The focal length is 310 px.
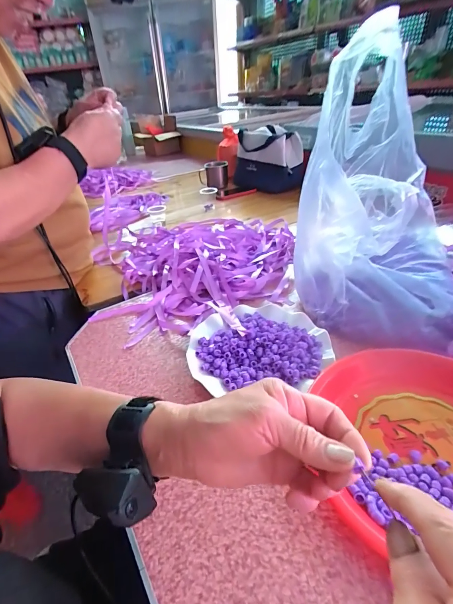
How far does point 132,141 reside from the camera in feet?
6.367

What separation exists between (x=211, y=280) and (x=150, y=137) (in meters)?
1.733

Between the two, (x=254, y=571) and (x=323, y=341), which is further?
(x=323, y=341)

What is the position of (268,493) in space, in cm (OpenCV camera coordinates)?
(3.8, 17.8, 28.0)

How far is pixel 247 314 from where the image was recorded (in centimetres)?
47.2

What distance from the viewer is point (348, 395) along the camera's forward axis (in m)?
0.356

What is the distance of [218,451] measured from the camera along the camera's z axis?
0.680ft

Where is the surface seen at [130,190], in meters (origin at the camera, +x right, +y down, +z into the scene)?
(-0.389, -0.442, 1.269)

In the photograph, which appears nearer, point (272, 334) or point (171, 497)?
point (171, 497)

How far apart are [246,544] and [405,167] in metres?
0.520

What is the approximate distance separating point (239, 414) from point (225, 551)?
13.2cm

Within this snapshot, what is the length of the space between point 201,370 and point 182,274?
0.782ft

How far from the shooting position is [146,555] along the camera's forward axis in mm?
241

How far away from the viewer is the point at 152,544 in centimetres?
24.9

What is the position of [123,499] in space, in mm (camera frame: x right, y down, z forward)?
(-68, 130, 193)

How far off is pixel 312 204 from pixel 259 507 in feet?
1.225

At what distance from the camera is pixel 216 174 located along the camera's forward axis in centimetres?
116.1

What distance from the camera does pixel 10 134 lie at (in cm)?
43.0

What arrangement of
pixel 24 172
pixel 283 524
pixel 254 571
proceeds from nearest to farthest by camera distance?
pixel 254 571
pixel 283 524
pixel 24 172

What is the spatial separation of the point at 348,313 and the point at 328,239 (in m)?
0.110

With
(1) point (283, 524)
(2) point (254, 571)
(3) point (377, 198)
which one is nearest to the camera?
(2) point (254, 571)

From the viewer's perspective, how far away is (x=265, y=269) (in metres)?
0.605

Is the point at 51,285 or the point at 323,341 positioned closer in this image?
the point at 323,341
